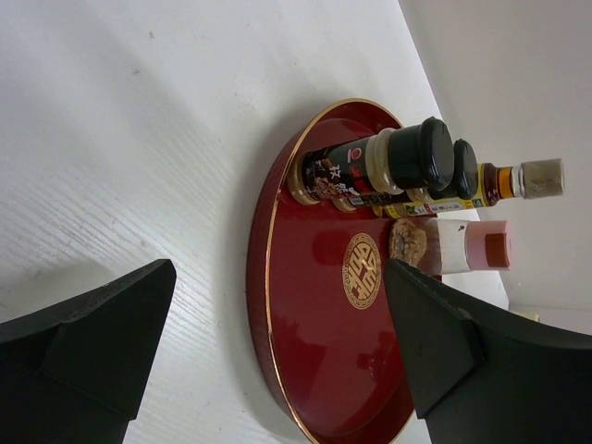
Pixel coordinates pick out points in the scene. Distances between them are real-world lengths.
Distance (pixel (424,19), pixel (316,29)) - 26.3 cm.
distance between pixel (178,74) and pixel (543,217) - 70.0 cm.
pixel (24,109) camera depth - 14.5 cm.
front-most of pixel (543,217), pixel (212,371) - Pixel (212,371).
